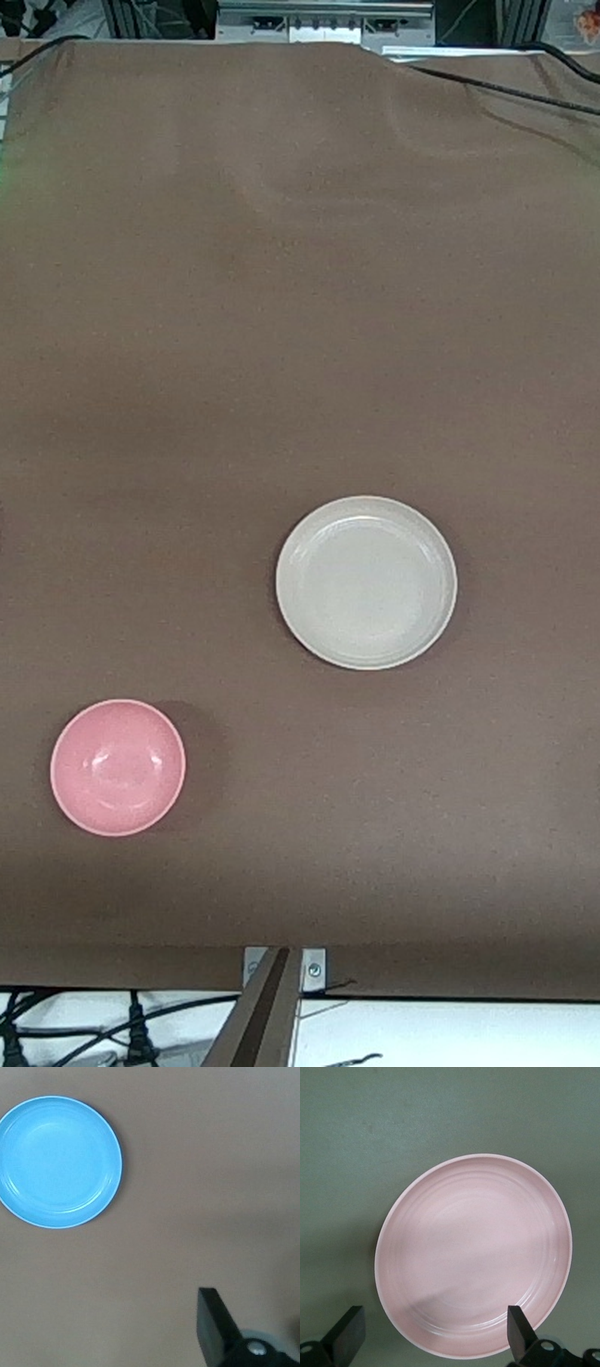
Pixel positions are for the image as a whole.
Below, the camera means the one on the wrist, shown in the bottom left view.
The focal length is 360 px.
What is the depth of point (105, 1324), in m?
0.60
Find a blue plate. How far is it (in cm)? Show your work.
Location: (54, 1161)
Edges: (54, 1096), (54, 1228)
Size in the image = 1228 - 1096 = 132 px
True size ≈ 20.0 cm
Distance from the camera = focal length × true size / size in the image = 360 × 20.0 / 132 = 54.5 cm
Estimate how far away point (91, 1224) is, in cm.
56.8
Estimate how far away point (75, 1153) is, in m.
0.54
